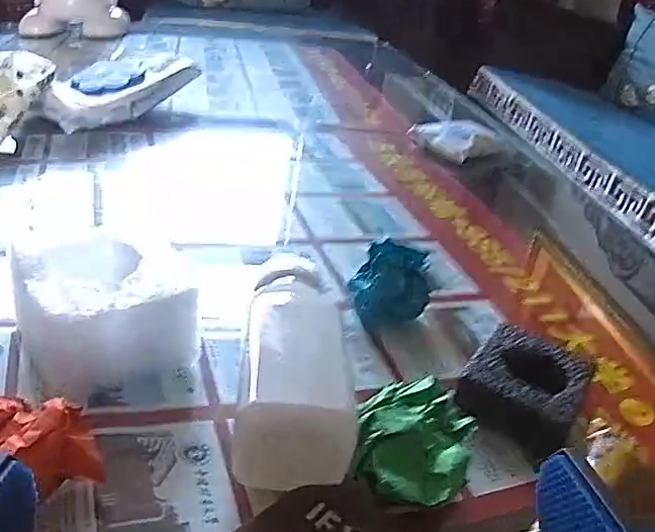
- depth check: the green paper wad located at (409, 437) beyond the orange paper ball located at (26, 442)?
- yes
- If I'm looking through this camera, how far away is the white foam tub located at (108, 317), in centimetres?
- 27.5 cm
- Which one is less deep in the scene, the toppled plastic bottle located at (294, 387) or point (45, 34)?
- the toppled plastic bottle located at (294, 387)
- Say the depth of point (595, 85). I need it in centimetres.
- 176.0 cm
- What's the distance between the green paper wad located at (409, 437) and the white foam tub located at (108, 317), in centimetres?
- 14.7 cm
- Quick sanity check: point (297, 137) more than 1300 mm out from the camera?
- no
